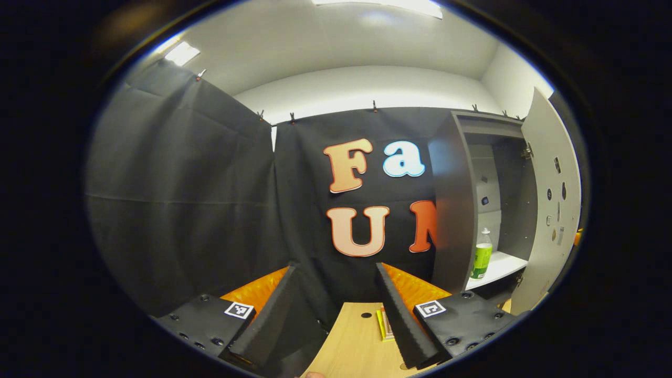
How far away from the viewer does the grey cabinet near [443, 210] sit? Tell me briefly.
The estimated depth of the grey cabinet near [443, 210] from the camera is 21.5 inches.

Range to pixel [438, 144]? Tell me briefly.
Pixel [438, 144] is at a depth of 20.8 inches.

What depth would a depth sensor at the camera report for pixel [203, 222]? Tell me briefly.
The distance between the lens and pixel [203, 222] is 16.8 inches.

